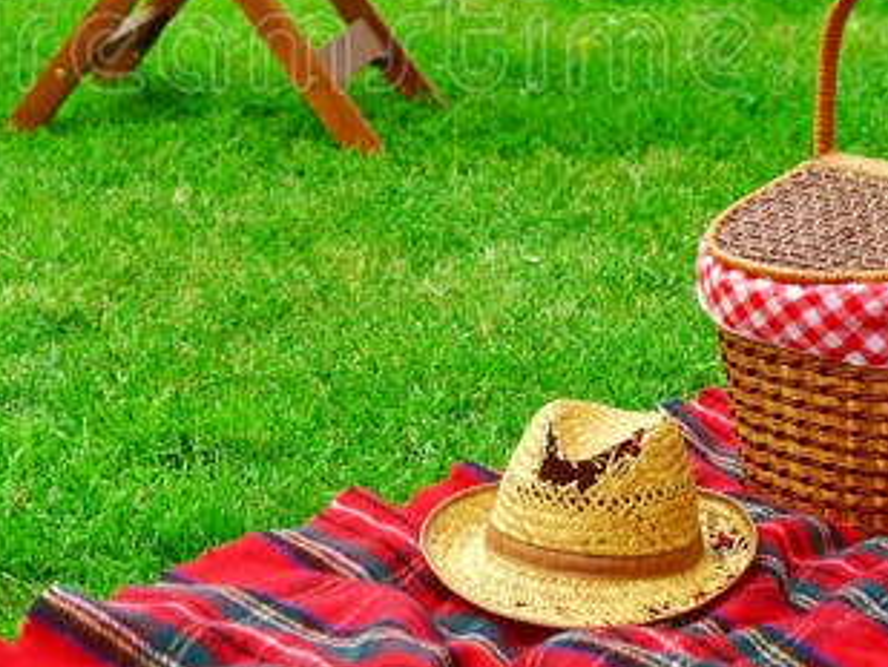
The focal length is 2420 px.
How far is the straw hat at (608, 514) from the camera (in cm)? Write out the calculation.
Endpoints: (419, 533), (758, 533)
Actual span: about 39.0 cm
Span in the image = 758 - 419 = 339 px
Depth = focal length * actual span / span in the image = 2420 * 39.0 / 339 = 278.4 cm
